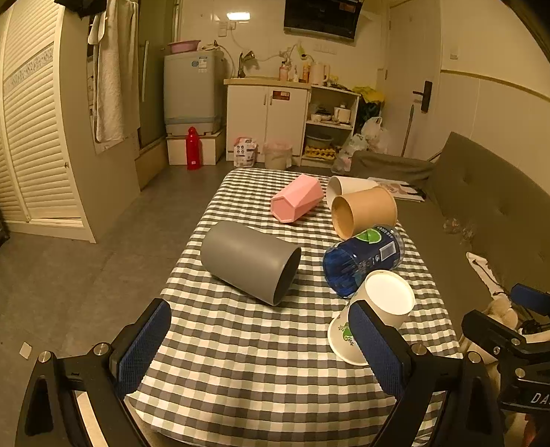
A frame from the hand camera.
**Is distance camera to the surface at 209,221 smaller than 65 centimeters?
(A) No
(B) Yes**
(B)

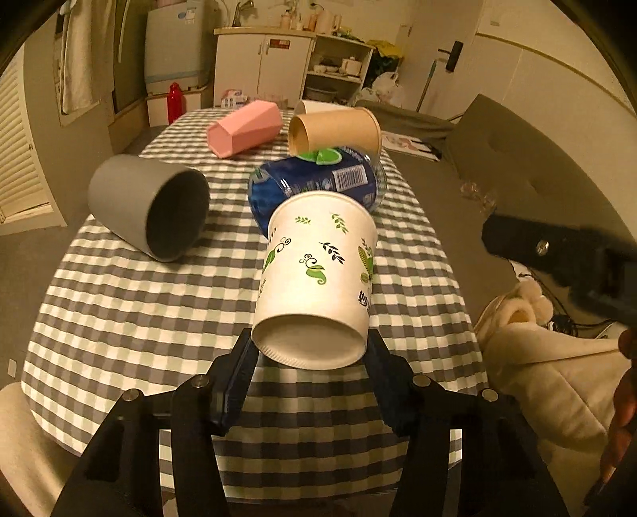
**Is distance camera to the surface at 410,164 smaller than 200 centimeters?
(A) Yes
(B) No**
(A)

